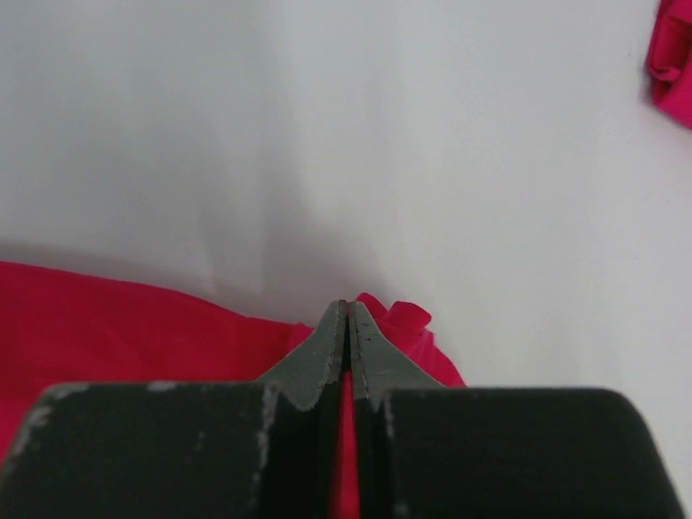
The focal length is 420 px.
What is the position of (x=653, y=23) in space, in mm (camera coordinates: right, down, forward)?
(213, -168, 295)

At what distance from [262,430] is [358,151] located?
215mm

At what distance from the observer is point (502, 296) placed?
0.29 metres

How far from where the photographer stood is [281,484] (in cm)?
4.8

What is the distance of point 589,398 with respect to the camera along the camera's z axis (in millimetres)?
34

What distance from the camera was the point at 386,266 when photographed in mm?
256

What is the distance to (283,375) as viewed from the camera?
0.08 m

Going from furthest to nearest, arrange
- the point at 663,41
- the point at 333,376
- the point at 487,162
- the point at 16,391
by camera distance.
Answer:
the point at 663,41, the point at 487,162, the point at 16,391, the point at 333,376

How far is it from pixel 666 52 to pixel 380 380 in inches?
13.65

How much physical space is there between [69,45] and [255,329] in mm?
155

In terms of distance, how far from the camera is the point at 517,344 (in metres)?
0.30

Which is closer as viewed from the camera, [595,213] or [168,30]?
[168,30]

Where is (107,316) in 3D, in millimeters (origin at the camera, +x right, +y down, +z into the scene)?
(-113, 25, 194)

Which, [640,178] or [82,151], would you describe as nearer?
[82,151]

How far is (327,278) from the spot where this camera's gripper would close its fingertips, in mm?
97

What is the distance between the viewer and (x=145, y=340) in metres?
0.20

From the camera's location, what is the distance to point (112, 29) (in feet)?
0.62

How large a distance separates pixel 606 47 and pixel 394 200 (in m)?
0.19

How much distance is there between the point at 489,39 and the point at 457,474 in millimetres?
279

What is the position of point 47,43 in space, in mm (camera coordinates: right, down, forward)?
(-133, -95, 183)

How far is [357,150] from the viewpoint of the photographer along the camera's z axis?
0.24 m

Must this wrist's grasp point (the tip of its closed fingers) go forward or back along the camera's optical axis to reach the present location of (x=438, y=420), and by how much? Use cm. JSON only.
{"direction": "back", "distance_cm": 11.7}

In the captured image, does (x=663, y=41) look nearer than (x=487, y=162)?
No

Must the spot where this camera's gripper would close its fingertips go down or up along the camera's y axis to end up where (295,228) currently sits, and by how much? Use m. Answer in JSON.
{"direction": "up", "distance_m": 0.035}

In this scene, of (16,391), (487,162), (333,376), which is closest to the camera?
(333,376)

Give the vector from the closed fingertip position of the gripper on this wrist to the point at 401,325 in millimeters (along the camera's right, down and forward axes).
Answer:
(29, 19, 87)

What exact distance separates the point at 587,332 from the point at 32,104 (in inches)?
14.78
